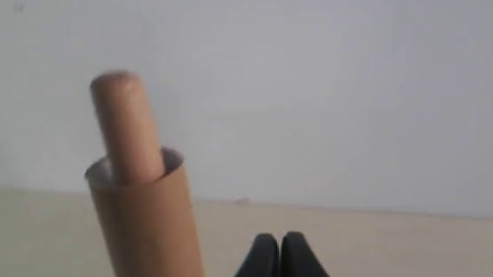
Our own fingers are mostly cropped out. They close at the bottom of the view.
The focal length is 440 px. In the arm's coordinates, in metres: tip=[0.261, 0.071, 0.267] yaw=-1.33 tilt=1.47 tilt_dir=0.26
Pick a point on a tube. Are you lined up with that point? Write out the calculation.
Tube: pixel (152, 256)
Where the gripper would land if it went straight down: below the picture
Gap right in the picture ≈ -0.072 m
Gap up in the picture ≈ 0.087 m
Picture right, in the arm's axes = (cos(yaw), sin(yaw)) = (cos(-1.33), sin(-1.33)) = (0.238, -0.971)
Picture up, in the arm's axes = (-sin(yaw), cos(yaw)) = (0.971, 0.238)
Move = gap right × picture right + gap up × picture up = -0.072 × (0.238, -0.971) + 0.087 × (0.971, 0.238) = (0.067, 0.091) m
Goal = tip + move = (0.261, 0.071) + (0.067, 0.091) = (0.328, 0.162) m
Distance to move = √(0.067² + 0.091²) = 0.113 m
Lined up (within 0.02 m)? 0.113 ≥ 0.02, so no
